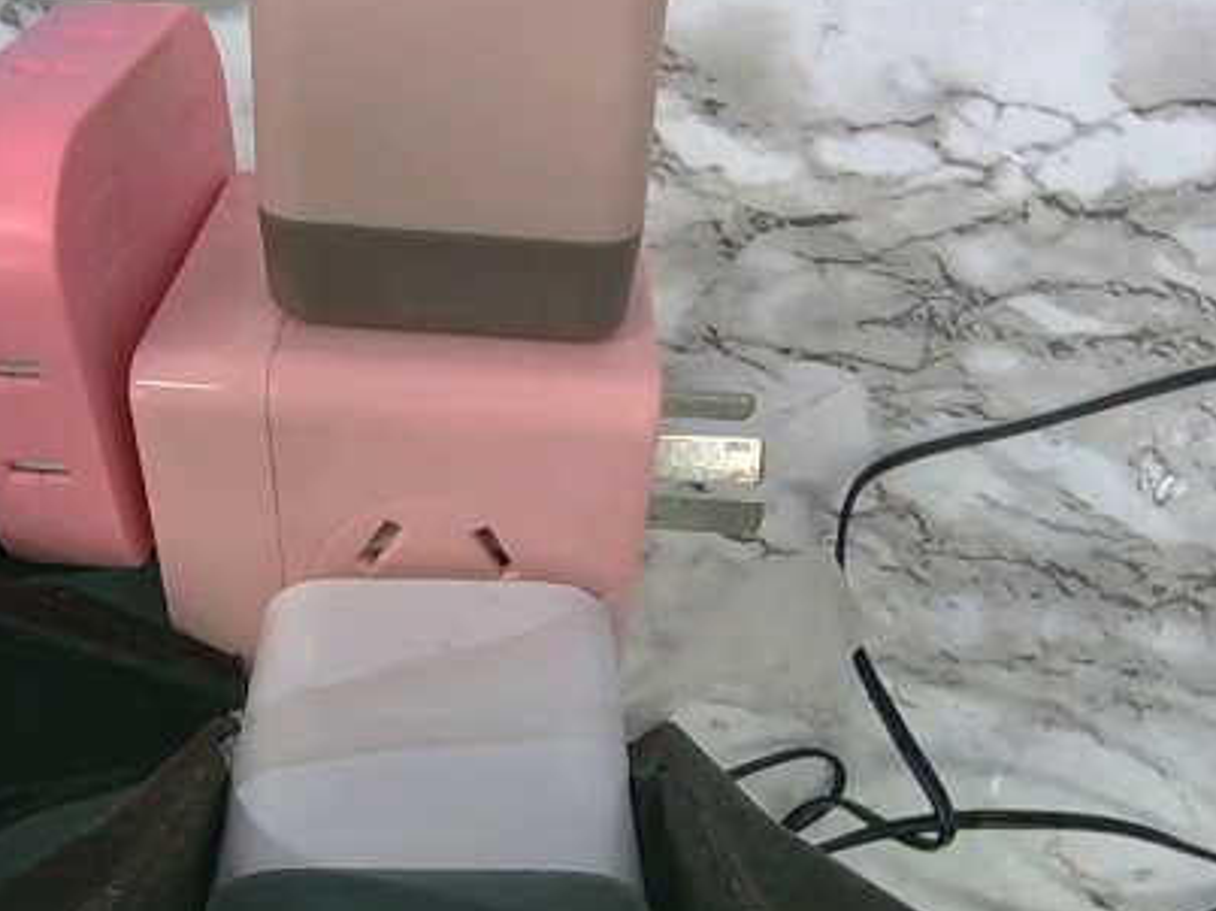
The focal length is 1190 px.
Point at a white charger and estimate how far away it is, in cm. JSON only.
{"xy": [428, 867], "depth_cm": 10.7}
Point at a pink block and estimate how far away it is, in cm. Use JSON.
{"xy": [65, 177], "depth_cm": 11.6}
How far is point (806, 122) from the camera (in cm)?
24.2
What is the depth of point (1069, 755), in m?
0.245
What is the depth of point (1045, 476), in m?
0.239
